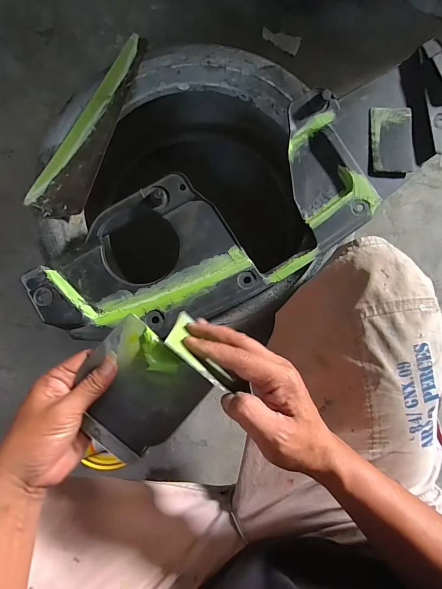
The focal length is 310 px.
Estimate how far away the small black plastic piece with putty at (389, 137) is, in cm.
53.1
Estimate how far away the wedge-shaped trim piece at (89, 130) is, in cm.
52.5
